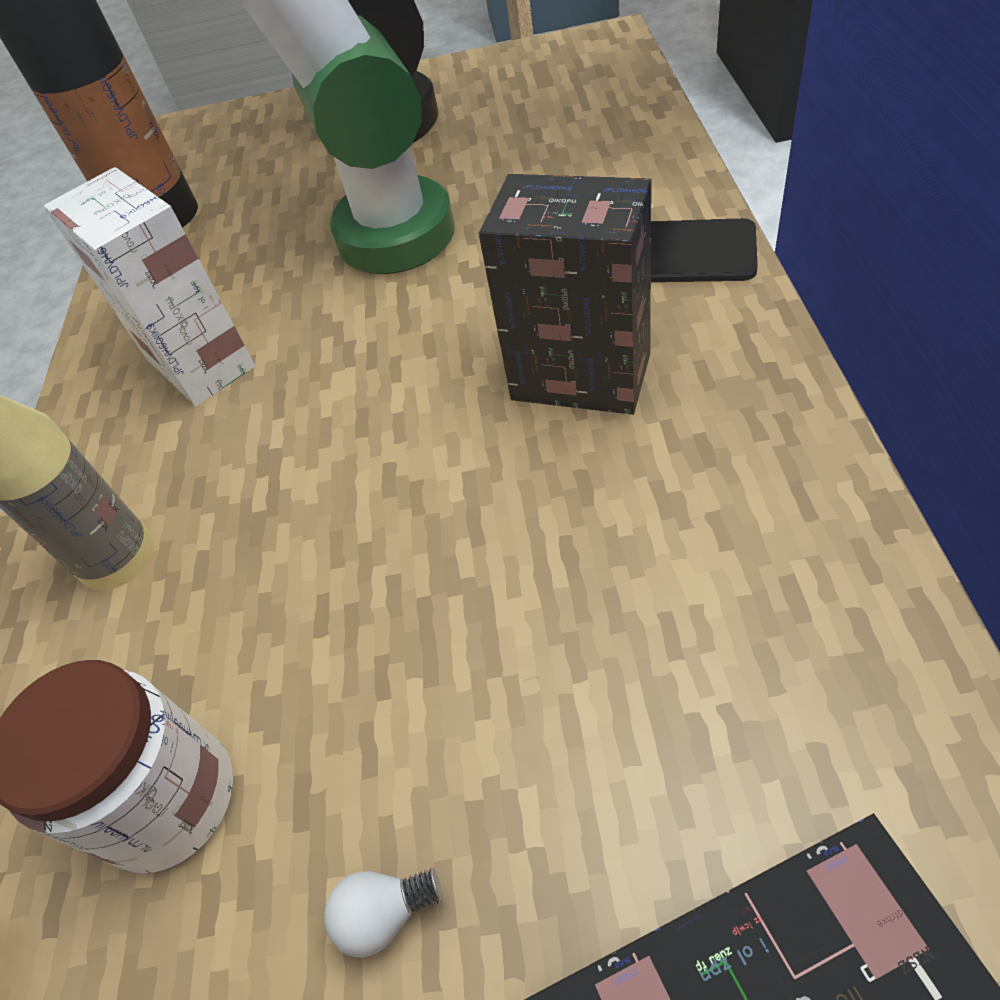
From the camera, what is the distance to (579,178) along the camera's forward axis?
51.3 centimetres

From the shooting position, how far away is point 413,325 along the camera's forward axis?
684 millimetres

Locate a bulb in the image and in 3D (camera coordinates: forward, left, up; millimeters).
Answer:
[375,908], at (378, 59, -194)

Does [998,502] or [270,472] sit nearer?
[270,472]

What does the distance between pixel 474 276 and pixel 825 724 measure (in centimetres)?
47.1

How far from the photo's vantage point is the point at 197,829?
42.6cm

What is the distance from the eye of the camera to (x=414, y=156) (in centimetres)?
85.2

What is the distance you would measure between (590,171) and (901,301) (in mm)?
410

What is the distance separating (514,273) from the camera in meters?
0.512

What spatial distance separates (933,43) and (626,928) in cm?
83.4

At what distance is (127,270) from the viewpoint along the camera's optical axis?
562 millimetres

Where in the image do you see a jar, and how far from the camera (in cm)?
(112, 767), 36.2 cm

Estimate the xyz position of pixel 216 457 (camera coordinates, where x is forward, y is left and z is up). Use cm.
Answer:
(62.3, 22.2, 3.3)

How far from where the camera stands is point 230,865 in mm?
433

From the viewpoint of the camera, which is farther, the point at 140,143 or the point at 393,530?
the point at 140,143

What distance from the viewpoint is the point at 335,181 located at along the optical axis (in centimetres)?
84.5

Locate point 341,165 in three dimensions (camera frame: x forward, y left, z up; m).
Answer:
(0.680, 0.135, 0.286)

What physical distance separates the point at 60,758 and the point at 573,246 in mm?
386
